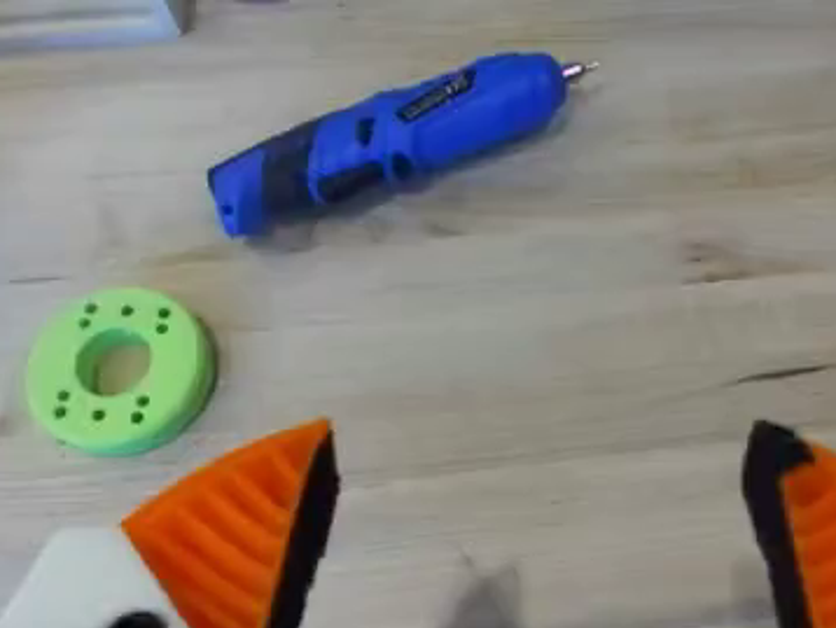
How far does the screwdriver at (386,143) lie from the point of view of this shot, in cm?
45.3 centimeters.

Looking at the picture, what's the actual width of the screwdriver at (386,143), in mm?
47 millimeters.

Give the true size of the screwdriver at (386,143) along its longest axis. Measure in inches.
8.9 inches.

